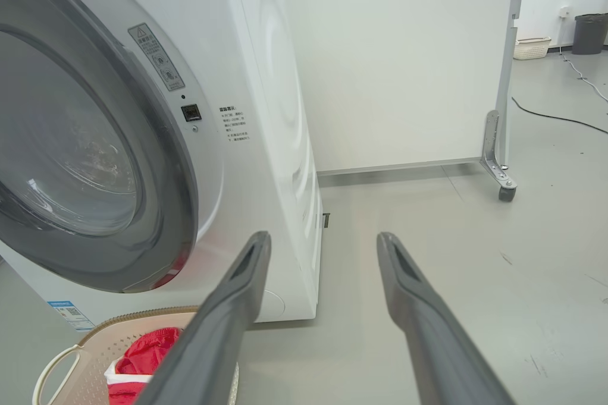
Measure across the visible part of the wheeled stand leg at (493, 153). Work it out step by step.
Physical size ≈ 24.9 cm
Endpoints: (486, 123), (505, 201)
Apparent size = sqrt((505 - 486)^2 + (201 - 123)^2) = 80 px
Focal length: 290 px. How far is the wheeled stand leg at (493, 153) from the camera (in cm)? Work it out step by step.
Depth = focal length * physical size / apparent size = 290 * 24.9 / 80 = 90.3 cm
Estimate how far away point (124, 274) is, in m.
0.46
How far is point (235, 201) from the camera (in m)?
0.43
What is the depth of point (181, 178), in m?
0.32
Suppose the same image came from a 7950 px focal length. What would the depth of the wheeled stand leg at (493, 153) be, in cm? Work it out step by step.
Depth = focal length * physical size / apparent size = 7950 * 24.9 / 80 = 2474.4 cm
